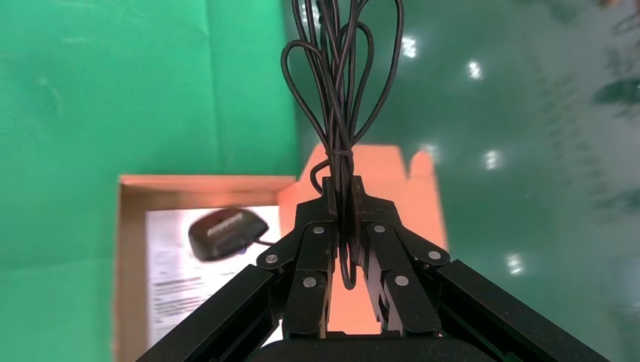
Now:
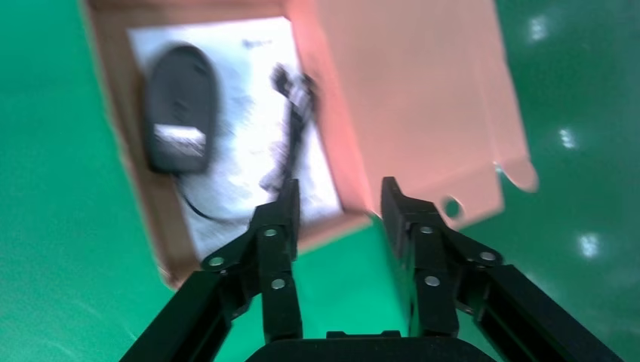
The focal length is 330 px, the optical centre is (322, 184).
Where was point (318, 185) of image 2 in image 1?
hidden
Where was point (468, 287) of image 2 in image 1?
on the gripper
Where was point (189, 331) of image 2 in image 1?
on the gripper
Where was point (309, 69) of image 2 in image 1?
hidden
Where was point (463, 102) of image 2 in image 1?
hidden
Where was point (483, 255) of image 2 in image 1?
on the gripper
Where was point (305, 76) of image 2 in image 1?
hidden
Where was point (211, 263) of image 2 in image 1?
on the gripper
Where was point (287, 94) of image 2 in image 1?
hidden
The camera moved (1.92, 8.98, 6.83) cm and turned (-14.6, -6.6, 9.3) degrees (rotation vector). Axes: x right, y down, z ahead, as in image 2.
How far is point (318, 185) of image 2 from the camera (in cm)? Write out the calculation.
In image 1: hidden, so can't triangulate
Depth by eye: about 34.7 cm
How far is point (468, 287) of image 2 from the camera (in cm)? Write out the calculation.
In image 1: it moves with the camera, so can't triangulate
Depth by eye: about 11.2 cm
